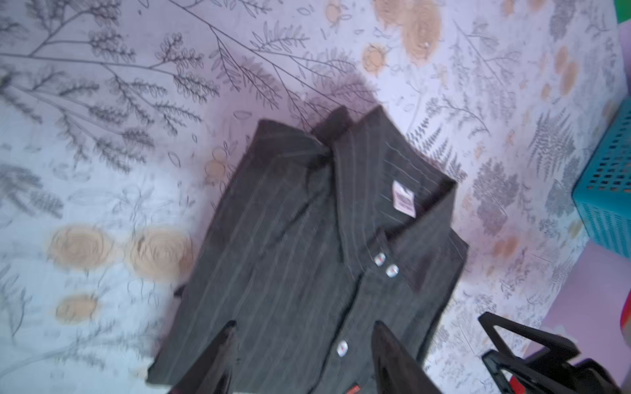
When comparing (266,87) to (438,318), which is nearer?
(266,87)

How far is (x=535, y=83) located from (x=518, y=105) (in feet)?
0.11

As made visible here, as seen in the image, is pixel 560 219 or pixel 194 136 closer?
pixel 194 136

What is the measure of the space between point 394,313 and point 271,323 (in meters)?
0.13

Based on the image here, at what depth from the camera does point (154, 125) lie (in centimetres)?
12.6

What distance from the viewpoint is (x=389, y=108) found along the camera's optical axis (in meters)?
0.19

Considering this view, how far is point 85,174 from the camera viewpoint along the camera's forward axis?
12.0 cm

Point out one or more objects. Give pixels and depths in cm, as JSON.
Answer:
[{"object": "button placket", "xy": [341, 348], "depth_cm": 20.2}]

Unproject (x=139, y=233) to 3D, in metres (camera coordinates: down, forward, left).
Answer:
(0.016, 0.138, 0.105)

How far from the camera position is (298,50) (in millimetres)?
147

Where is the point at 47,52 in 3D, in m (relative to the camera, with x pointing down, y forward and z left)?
(-0.067, 0.102, 0.120)

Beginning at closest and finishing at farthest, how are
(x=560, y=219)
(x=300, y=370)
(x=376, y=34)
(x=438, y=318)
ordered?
(x=376, y=34)
(x=300, y=370)
(x=438, y=318)
(x=560, y=219)

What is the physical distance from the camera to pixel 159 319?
159 mm

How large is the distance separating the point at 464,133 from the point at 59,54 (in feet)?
1.05

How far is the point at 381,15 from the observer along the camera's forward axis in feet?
0.54

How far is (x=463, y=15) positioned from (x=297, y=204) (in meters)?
0.22

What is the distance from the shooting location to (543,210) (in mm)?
385

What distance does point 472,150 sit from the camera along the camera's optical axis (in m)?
0.26
